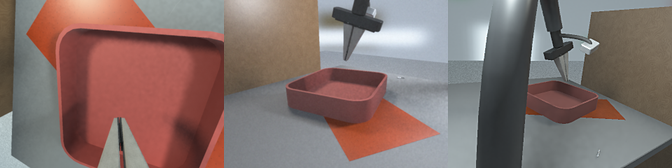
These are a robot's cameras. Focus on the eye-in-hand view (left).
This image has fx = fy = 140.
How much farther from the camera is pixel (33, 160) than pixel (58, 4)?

roughly 7.7 in

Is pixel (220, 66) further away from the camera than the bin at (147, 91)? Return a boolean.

false

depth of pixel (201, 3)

roughly 7.9 in

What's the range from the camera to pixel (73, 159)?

roughly 12.0 in

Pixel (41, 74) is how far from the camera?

roughly 13.1 in

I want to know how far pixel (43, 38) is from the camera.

roughly 11.8 in

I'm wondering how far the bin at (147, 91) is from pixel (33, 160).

roughly 17.9 in

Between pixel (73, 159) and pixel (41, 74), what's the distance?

roughly 8.3 in

